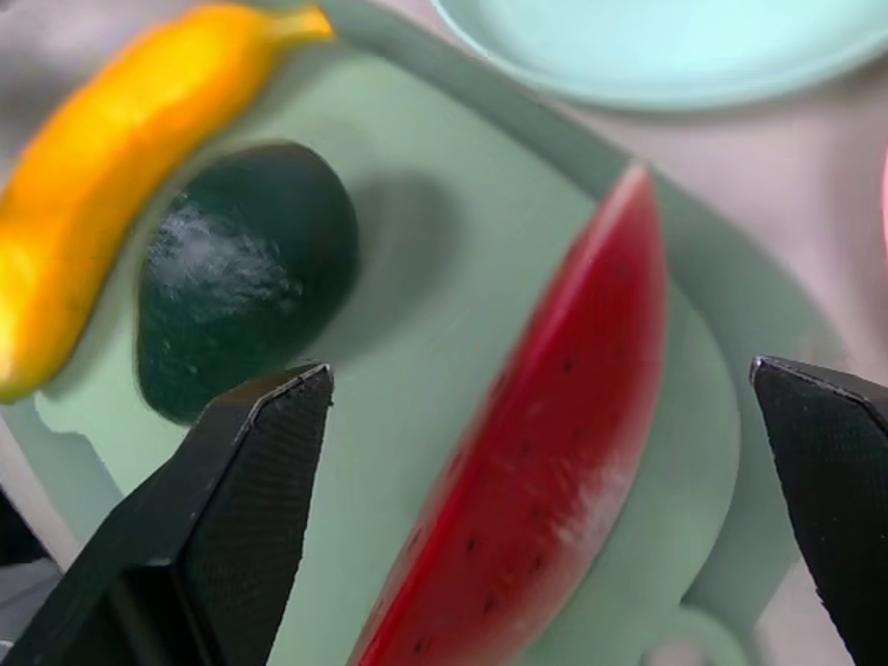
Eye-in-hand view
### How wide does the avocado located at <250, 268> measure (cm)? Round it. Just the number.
7

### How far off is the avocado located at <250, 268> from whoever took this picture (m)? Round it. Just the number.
0.17

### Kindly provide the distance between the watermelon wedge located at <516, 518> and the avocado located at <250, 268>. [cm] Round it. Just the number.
10

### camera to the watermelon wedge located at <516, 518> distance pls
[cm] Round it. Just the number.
11

